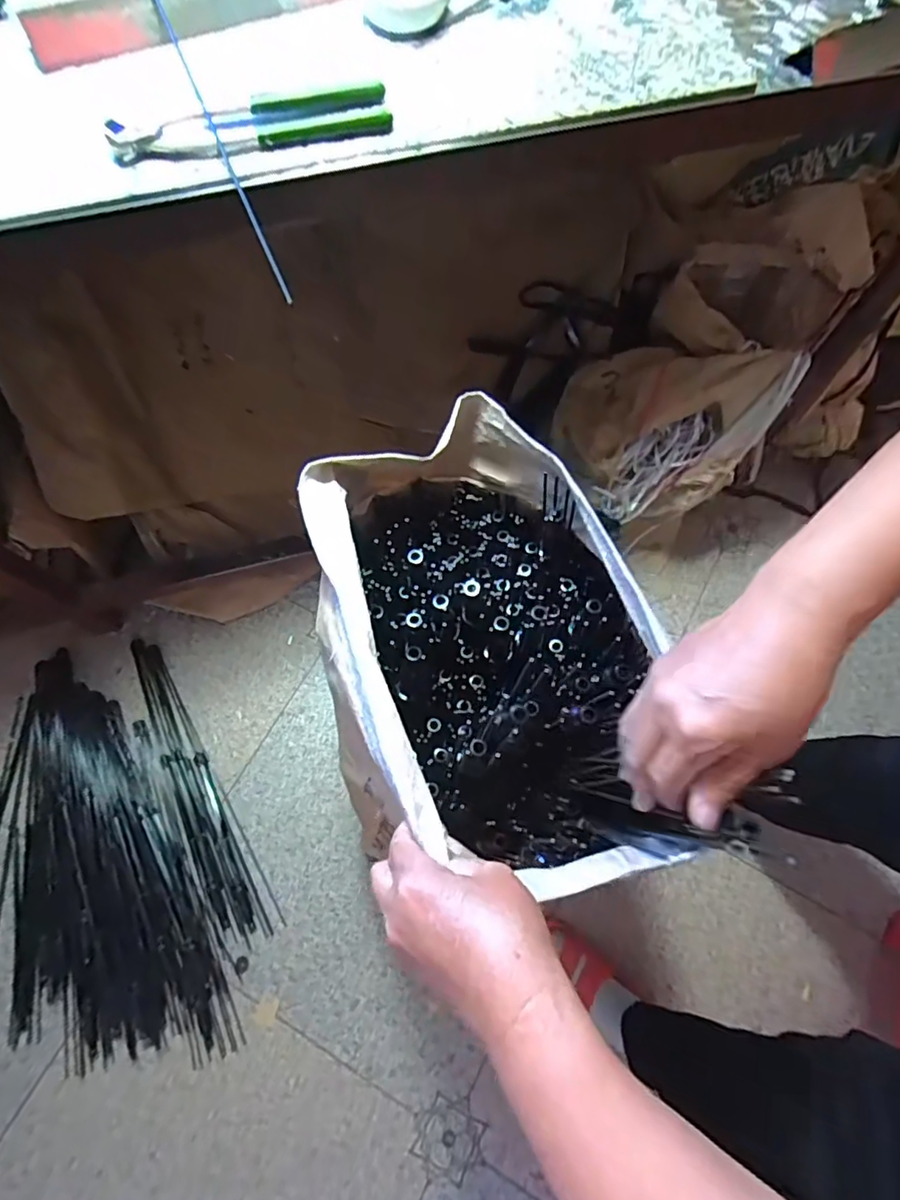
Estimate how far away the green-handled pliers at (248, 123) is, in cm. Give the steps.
Edges: (108, 146), (386, 107)
Actual span across the view ≈ 20.3 cm
Span in the image = √((386 - 108)² + (146 - 107)²) = 281 px
Focal length ≈ 590 px
Distance = focal length · actual span / span in the image = 590 · 20.3 / 281 = 42.6 cm
